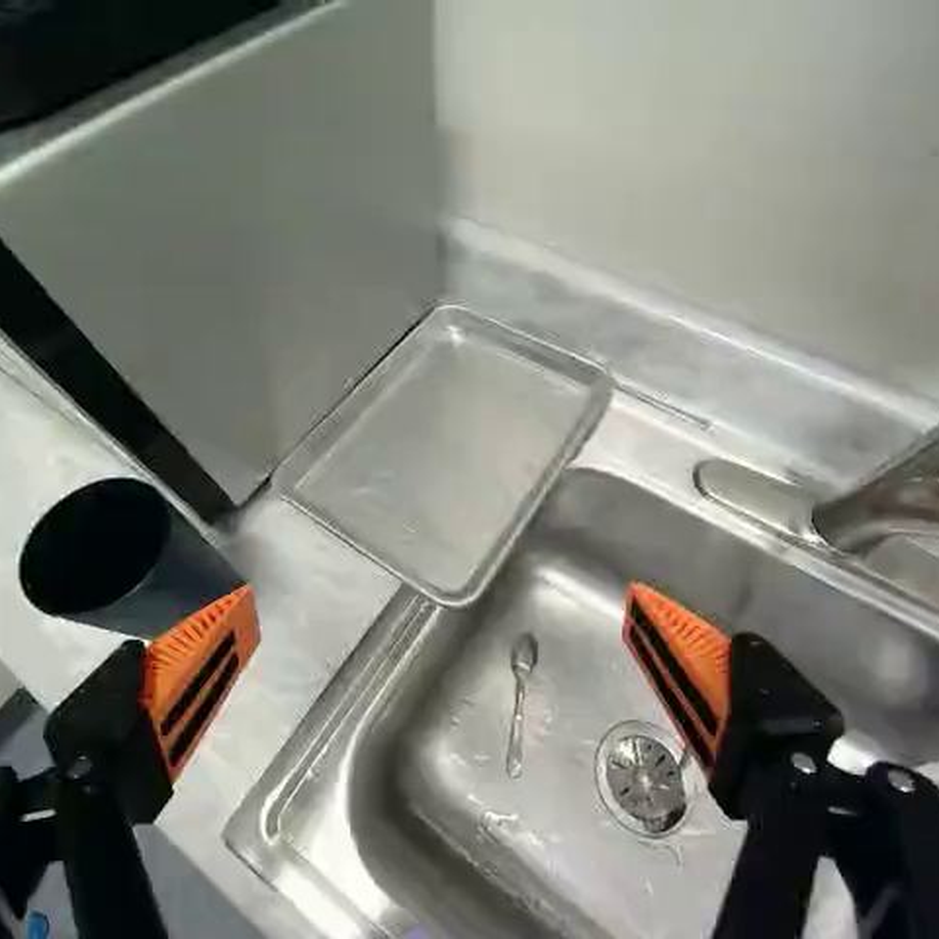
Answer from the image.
To fit around the drain at pixel (644, 779), the fingers should spread 100mm.
Measured from the camera, the farther of the dark cup at pixel (118, 558) and the tray at pixel (454, 443) is the tray.
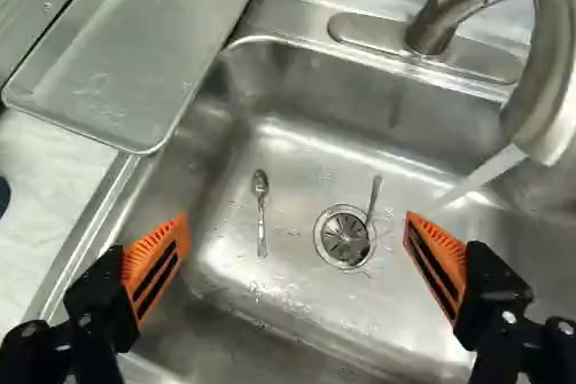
Measured from the camera, the farther of the metal tray at pixel (135, 42) and the drain at pixel (343, 237) is the drain.
